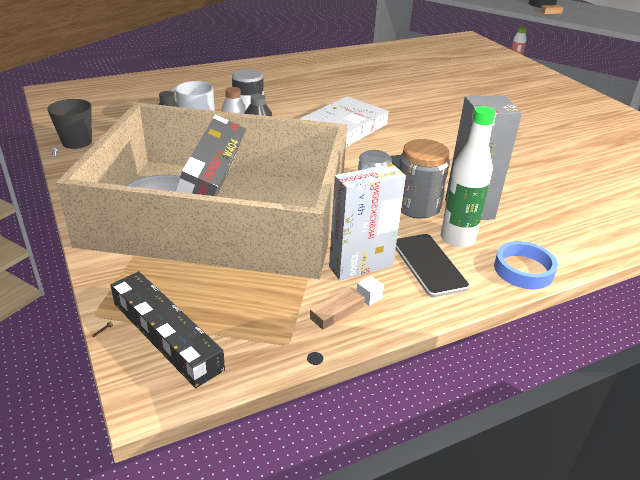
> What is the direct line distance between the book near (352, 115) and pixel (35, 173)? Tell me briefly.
~188.1cm
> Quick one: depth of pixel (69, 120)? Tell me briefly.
Pixel (69, 120) sits about 118.5cm away.
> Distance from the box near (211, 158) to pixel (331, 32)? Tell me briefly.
Looks like 379.7cm.
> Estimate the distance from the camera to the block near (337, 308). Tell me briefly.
Somewhere near 85.2cm.
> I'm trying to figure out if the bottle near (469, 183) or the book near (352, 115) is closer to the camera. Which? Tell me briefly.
The bottle is closer.
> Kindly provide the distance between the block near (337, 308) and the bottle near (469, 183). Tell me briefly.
Estimated: 29.1cm.
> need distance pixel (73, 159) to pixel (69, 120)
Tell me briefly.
Roughly 7.6cm.
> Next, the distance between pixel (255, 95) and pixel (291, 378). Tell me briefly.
I get 64.4cm.
